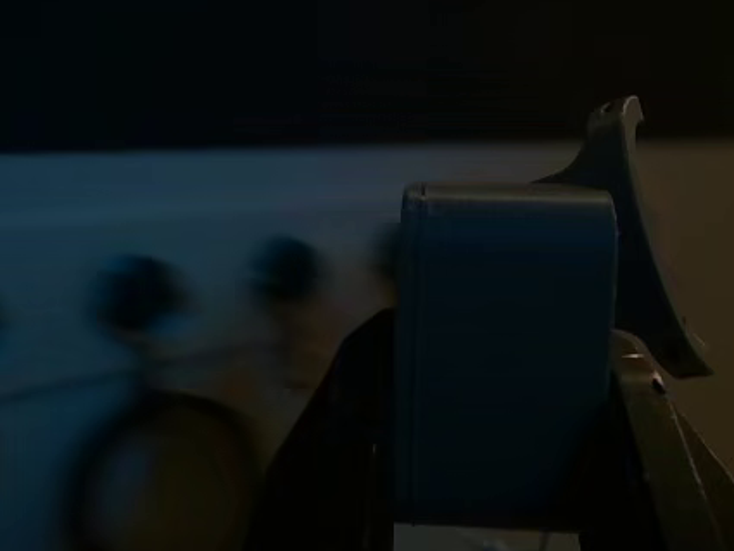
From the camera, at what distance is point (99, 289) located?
18.2 centimetres

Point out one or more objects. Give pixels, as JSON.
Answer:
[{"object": "key ring", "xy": [154, 486]}]

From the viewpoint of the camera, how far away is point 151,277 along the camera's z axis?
189mm

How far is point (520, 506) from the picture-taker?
0.08 metres

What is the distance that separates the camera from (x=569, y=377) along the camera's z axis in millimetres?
81

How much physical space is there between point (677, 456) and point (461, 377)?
26mm

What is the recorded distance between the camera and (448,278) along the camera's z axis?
0.270ft

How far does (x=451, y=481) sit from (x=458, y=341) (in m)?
0.02

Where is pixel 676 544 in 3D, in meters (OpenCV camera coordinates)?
(0.030, 0.026, 0.064)

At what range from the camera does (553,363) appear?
0.08 m

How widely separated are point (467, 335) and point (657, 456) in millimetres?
25

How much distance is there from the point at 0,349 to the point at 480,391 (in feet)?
0.43

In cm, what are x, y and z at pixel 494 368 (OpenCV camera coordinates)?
(1.5, 1.1, 8.2)

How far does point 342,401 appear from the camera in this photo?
3.28 inches

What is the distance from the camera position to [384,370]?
3.47 inches
